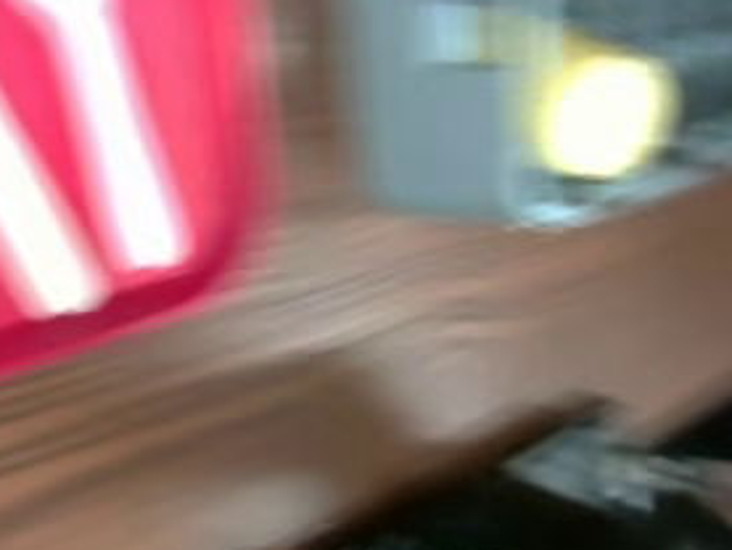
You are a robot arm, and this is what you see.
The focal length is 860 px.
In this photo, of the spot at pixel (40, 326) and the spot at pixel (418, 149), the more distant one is the spot at pixel (418, 149).
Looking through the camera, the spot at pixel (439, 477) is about 53cm away.
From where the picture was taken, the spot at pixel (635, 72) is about 40cm away.
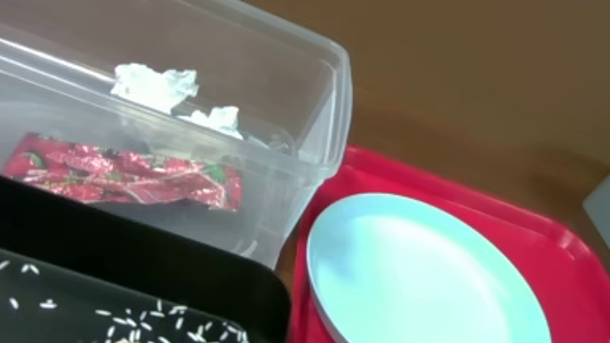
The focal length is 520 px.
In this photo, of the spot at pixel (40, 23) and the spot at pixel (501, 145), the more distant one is the spot at pixel (501, 145).
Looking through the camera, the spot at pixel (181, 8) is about 39cm away.
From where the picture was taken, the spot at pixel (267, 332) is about 28cm away.
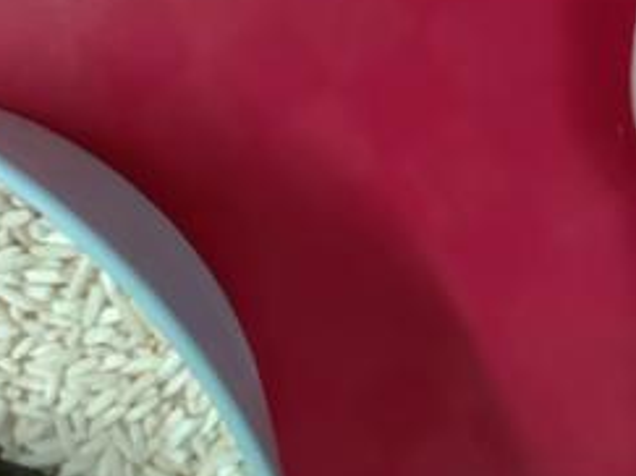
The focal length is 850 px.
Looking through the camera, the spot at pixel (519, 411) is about 12cm away.
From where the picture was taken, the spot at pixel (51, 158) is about 10cm away.
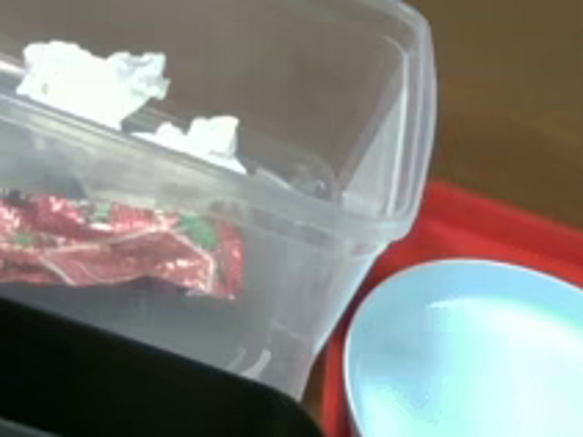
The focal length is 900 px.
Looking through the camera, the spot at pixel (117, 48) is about 43cm away.
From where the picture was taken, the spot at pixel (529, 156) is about 57cm away.
